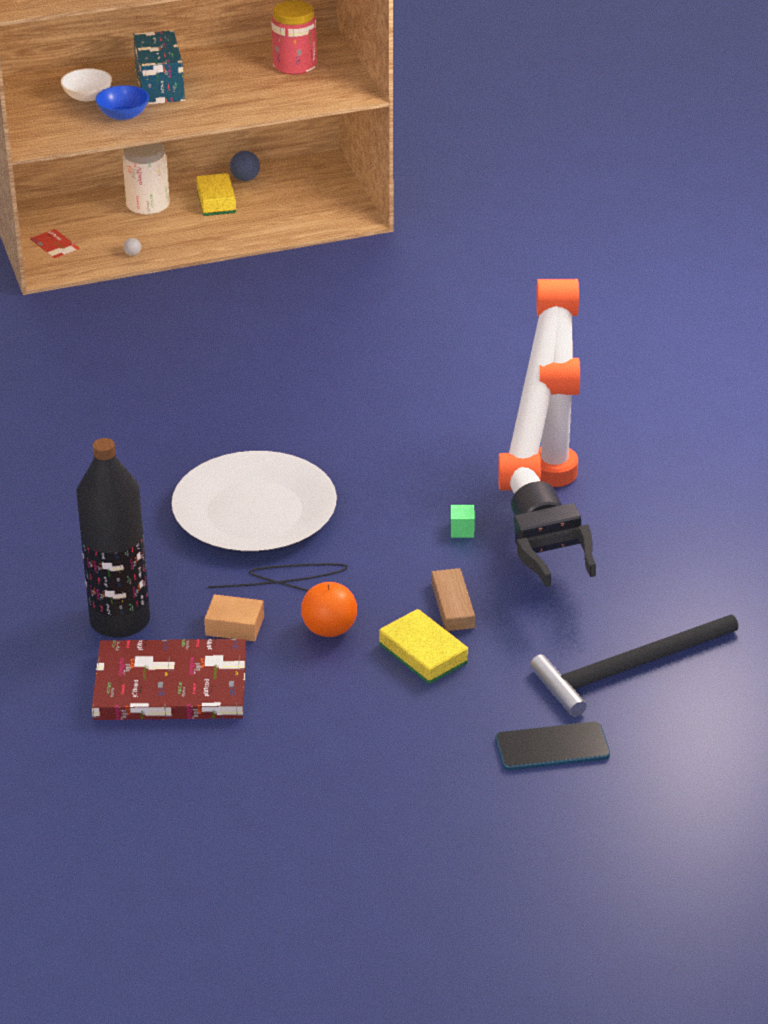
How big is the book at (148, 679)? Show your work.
Actual size: about 20.7 cm
Edges: (95, 680), (244, 678)
Apparent size = sqrt((244 - 95)^2 + (680 - 678)^2) = 149 px
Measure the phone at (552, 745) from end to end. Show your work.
Actual size: about 14.7 cm
Edges: (498, 751), (605, 740)
Apparent size = sqrt((605 - 498)^2 + (751 - 740)^2) = 108 px
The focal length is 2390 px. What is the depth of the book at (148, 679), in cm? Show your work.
Distance = focal length * actual size / apparent size = 2390 * 20.7 / 149 = 332.0 cm
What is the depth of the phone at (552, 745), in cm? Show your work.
Distance = focal length * actual size / apparent size = 2390 * 14.7 / 108 = 325.3 cm
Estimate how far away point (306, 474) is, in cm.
372.2
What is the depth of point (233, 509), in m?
3.67
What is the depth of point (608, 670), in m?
3.35
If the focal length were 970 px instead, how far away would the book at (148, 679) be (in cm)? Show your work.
Distance = focal length * actual size / apparent size = 970 * 20.7 / 149 = 134.8 cm
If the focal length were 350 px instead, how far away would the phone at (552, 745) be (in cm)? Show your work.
Distance = focal length * actual size / apparent size = 350 * 14.7 / 108 = 47.6 cm
